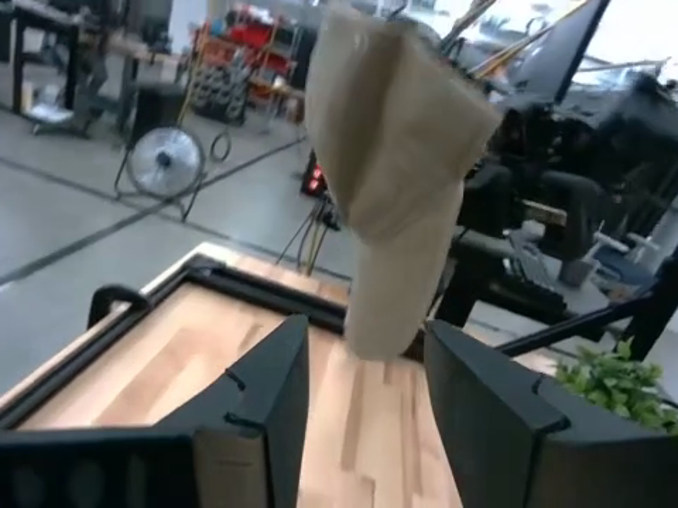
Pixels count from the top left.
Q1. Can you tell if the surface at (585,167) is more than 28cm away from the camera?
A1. yes

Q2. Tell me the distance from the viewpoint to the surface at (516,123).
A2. 40cm

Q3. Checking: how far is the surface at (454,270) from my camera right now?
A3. 101cm

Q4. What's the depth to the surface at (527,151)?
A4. 41cm

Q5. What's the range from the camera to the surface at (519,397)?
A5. 7cm

